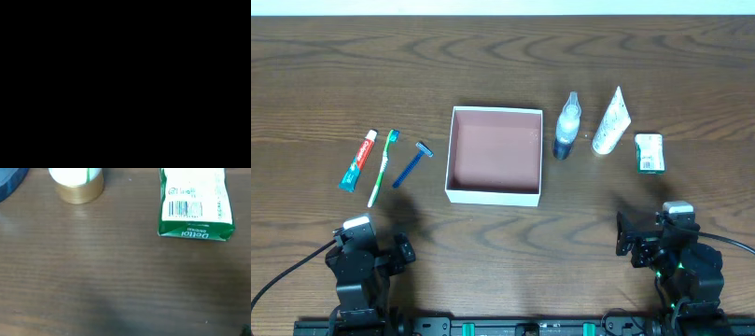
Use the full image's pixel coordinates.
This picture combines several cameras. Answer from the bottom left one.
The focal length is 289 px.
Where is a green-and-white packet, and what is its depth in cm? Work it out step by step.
Position in the image: (194, 195)
Edge pixels: (161, 194), (228, 194)
Apparent span = 228 − 161 = 67 px
Actual span ≈ 5.3 cm
Distance = focal length × actual span / apparent span = 289 × 5.3 / 67 = 22.9 cm
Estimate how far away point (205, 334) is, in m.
0.19
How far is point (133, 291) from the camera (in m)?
0.22
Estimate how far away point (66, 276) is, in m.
0.23
